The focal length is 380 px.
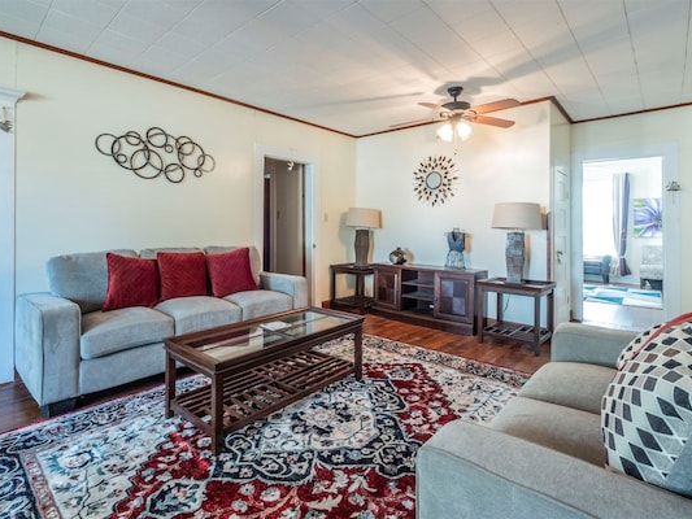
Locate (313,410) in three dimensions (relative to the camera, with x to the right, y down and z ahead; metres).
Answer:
(-0.19, 0.90, 2.28)

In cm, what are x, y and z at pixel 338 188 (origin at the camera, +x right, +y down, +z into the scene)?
(-11, -101, 545)

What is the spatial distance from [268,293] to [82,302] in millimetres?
1416

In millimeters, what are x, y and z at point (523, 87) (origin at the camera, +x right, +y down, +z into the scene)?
(1692, -1634, 3625)

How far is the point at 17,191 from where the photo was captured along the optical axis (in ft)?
9.29

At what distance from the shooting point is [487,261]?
4.42 metres

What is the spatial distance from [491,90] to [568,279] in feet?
7.99

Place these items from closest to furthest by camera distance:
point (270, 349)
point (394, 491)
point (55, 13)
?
point (394, 491) < point (270, 349) < point (55, 13)

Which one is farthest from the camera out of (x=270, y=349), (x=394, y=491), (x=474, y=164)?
(x=474, y=164)

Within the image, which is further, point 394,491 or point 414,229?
point 414,229

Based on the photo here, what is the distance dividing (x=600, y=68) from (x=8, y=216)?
4767 mm

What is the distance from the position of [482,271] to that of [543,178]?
115 cm

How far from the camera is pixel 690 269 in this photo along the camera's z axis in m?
4.04

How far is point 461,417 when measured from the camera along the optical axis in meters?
2.23

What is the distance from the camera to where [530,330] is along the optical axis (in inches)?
152

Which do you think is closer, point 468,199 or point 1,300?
point 1,300

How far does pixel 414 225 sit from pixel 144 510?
166 inches

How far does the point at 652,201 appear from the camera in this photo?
320 inches

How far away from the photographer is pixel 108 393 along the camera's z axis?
256cm

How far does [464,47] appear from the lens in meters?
2.85

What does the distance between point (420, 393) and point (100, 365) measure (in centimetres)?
205

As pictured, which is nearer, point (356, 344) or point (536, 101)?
point (356, 344)

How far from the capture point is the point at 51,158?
2.99 metres
